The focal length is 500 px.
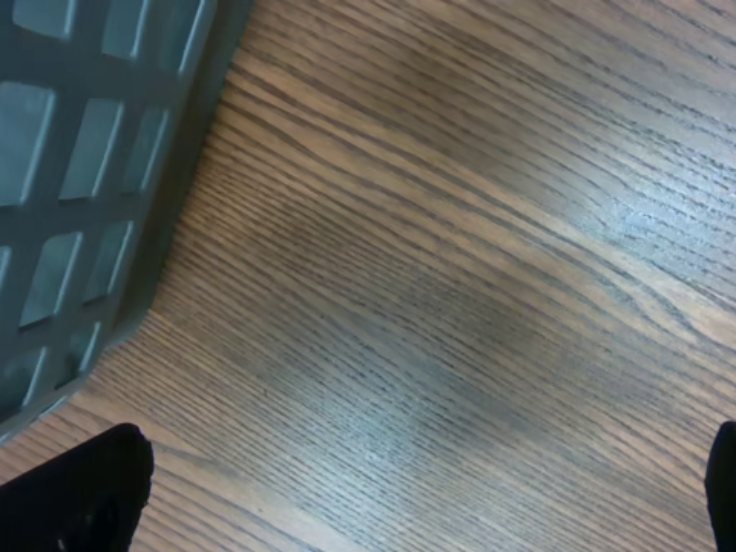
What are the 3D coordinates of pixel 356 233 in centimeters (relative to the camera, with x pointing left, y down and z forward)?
(0.4, -1.6, 19.4)

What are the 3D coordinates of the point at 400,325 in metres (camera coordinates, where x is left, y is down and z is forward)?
(-0.013, 0.020, 0.196)

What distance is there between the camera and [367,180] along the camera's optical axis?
19.0 cm

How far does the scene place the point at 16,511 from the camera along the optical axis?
7.0 centimetres

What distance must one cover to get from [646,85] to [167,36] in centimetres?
15.0

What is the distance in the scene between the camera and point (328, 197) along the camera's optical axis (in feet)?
0.639

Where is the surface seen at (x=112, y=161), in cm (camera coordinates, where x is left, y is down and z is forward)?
(6.9, -3.1, 14.2)

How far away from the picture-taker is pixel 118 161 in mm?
146

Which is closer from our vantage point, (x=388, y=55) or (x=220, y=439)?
(x=388, y=55)

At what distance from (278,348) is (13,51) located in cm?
13.7

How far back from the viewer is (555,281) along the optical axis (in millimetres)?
177

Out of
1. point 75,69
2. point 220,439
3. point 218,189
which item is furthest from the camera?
point 220,439

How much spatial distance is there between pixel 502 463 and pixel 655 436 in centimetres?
5.9

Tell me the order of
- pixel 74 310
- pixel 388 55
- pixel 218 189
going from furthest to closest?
pixel 218 189, pixel 388 55, pixel 74 310

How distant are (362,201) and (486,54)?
6.9 centimetres

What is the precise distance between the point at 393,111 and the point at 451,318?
8.0cm

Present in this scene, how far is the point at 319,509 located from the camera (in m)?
0.220

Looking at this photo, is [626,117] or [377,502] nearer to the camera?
[626,117]

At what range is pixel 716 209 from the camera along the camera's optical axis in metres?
0.159

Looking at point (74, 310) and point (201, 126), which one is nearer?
point (74, 310)

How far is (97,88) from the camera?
0.124m

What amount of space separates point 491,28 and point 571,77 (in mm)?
33

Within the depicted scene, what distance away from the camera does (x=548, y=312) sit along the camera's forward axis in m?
0.180
